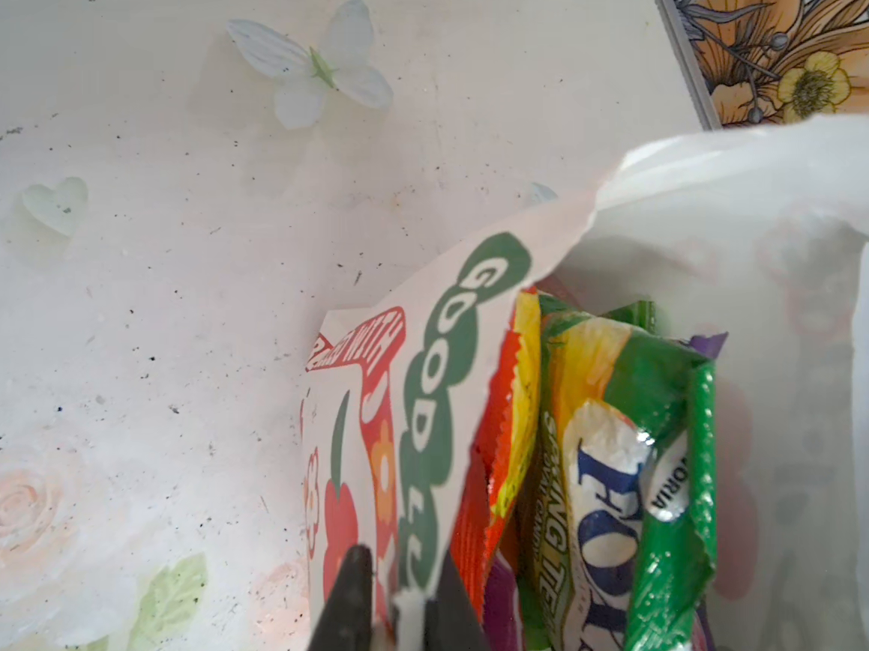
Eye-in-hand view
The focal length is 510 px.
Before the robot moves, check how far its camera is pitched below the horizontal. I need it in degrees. 68 degrees
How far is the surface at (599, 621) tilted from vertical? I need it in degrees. 11 degrees
